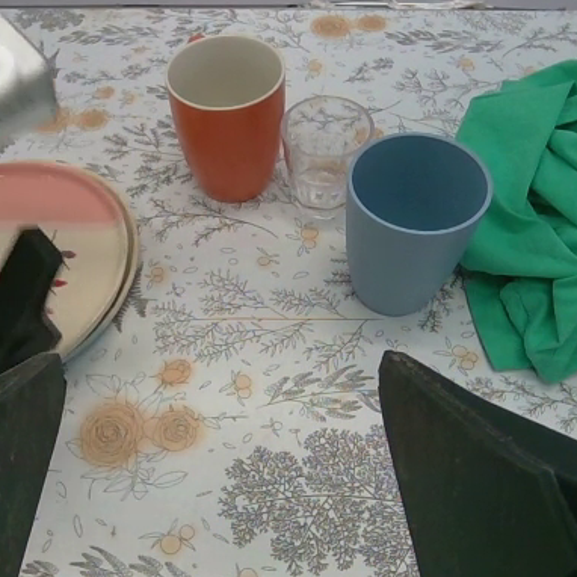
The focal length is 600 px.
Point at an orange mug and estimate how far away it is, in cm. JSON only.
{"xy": [227, 79], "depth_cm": 43.5}
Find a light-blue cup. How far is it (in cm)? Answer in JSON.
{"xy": [422, 192], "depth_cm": 37.0}
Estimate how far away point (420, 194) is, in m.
0.37
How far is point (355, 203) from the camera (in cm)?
32.4
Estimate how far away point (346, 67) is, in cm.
55.2
